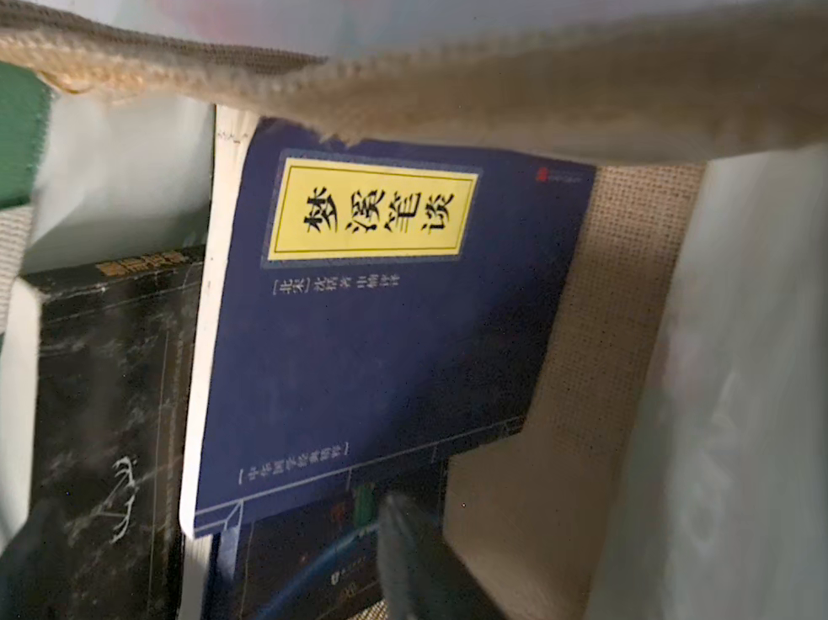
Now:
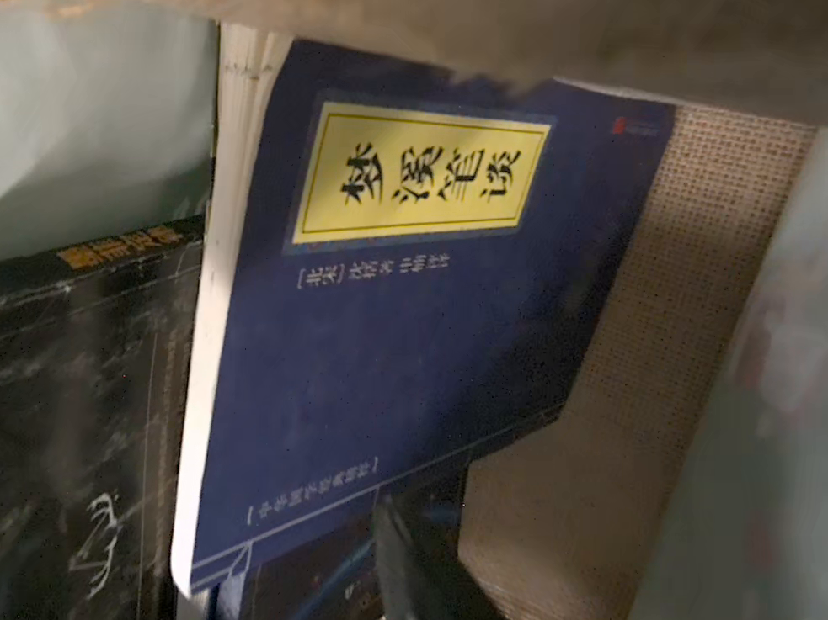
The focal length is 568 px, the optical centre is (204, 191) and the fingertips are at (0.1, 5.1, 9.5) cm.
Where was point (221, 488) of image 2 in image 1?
[217, 450]
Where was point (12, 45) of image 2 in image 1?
[74, 120]
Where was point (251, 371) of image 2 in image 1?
[238, 358]
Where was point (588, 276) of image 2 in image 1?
[529, 299]
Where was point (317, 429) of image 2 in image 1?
[294, 412]
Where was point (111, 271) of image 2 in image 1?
[134, 279]
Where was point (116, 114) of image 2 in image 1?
[141, 167]
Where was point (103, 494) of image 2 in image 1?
[124, 457]
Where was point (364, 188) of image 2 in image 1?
[322, 220]
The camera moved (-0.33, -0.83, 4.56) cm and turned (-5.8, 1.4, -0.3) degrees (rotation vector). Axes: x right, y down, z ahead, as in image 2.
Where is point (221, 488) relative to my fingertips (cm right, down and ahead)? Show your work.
In image 1: (217, 450)
Lens distortion: small
With the camera's turn undone = (217, 450) rotated by (5.8, -1.4, 0.3) degrees = (202, 383)
Parallax in y = 383 - 488 = -105 px
Pixels from centre = 383 - 191 = 192 px
Depth = (focal length × move down - pixels from centre × move ahead) / parallax = (568 × (-0.83) - 192 × 4.56) / (-105) = (-471.44 - 875.52) / (-105) = -1346.96 / (-105) = 12.8 cm
Right of the camera ≈ 0.4 cm
Down from the camera ≈ 6.3 cm
From the fingertips = (right, down, depth) - fingertips = (0.4, 6.3, 12.8) - (0.1, 5.1, 9.5) = (0.3, 1.2, 3.3) cm
Is that point where the fingertips would close? no
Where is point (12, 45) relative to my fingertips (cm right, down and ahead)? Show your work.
In image 1: (74, 120)
Lens distortion: small
With the camera's turn undone = (74, 120) rotated by (5.8, -1.4, 0.3) degrees = (57, 59)
Parallax in x = 57 - 12 = 45 px
Pixels from centre = 57 - 204 = -147 px
Depth = (focal length × move right - pixels from centre × move ahead) / parallax = (568 × (-0.33) - (-147) × 4.56) / 45 = (-187.44 - (-670.32)) / 45 = 482.88 / 45 = 10.7 cm
Right of the camera ≈ -3.6 cm
Down from the camera ≈ -2.6 cm
From the fingertips = (right, down, depth) - fingertips = (-3.6, -2.6, 10.7) - (0.1, 5.1, 9.5) = (-3.7, -7.7, 1.2) cm
Is that point where the fingertips would close? no
